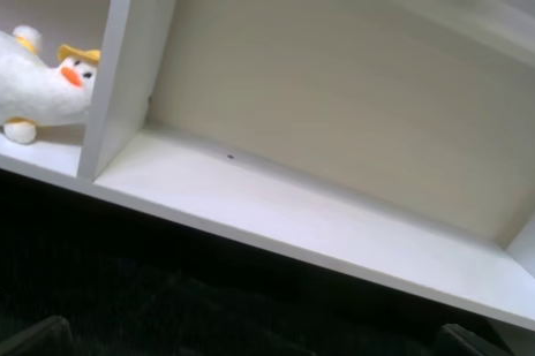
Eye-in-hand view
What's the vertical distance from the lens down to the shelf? approximately 6.3 inches
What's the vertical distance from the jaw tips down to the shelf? approximately 3.5 inches
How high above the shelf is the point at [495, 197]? approximately 2.4 inches
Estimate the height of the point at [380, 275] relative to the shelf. approximately 0.0 inches
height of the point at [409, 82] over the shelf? approximately 6.0 inches
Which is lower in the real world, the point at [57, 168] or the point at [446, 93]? the point at [57, 168]
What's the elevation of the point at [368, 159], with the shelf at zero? approximately 1.8 inches
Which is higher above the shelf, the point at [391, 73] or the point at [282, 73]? the point at [391, 73]
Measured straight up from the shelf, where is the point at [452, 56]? approximately 7.7 inches
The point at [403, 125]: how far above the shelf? approximately 4.1 inches
